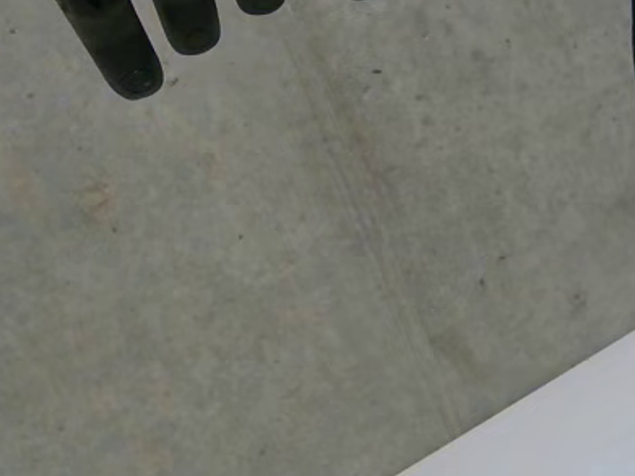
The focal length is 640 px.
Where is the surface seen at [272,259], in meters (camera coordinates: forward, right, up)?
(0.689, -0.047, -0.022)

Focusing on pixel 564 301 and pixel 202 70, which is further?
pixel 564 301

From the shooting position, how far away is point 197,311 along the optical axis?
2.202ft

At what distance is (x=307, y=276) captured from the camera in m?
0.698

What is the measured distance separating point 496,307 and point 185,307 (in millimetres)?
358

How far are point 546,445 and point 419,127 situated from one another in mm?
373

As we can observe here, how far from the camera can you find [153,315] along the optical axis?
0.662 m

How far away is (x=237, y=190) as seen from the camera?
2.231ft

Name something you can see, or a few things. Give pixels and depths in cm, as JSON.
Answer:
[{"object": "grey concrete wall", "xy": [270, 330], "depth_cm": 68.9}]

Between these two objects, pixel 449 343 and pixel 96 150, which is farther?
pixel 449 343

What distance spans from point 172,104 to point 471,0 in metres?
0.368

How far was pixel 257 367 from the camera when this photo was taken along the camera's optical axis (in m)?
0.686

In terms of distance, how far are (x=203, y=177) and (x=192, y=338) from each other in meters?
0.166

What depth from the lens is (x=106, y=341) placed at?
65.1 centimetres

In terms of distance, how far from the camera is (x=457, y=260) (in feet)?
2.426

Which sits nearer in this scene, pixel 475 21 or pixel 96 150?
pixel 96 150

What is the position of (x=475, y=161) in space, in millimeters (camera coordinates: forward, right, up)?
(743, 187, 91)

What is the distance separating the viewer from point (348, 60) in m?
0.707
